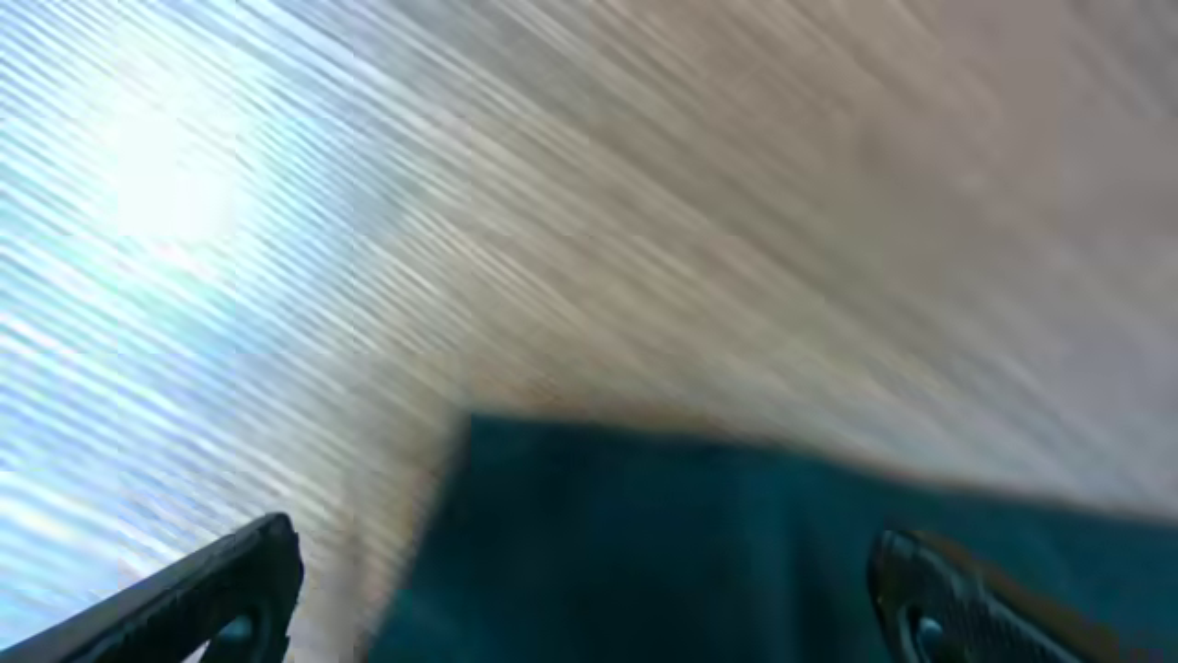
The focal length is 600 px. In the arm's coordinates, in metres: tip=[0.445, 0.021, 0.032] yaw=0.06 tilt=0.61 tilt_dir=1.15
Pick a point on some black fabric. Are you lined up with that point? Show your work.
Black fabric: pixel (628, 546)
Where the gripper would land, going straight down: (526, 493)
Offset right in the picture ≈ 0.026 m
Offset up in the picture ≈ -0.014 m
Picture right, in the arm's axes = (cos(yaw), sin(yaw)) = (cos(0.06), sin(0.06)) = (0.998, 0.060)
Picture up, in the arm's axes = (-sin(yaw), cos(yaw)) = (-0.060, 0.998)
Move = offset right × picture right + offset up × picture up = 0.026 × (0.998, 0.060) + (-0.014) × (-0.060, 0.998) = (0.027, -0.012) m
Target = tip + move = (0.445, 0.021) + (0.027, -0.012) = (0.472, 0.009) m
Length of the move = √(0.027² + (-0.012)²) = 0.030 m
Lined up (within 0.02 m)? 0.030 ≥ 0.02, so no
